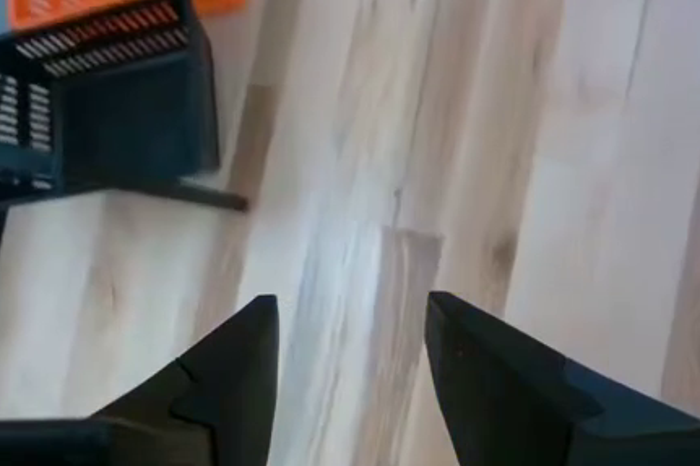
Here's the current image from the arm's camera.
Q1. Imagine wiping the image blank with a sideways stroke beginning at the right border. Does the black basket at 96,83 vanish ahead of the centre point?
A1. no

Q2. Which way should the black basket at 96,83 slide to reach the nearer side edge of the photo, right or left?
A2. left

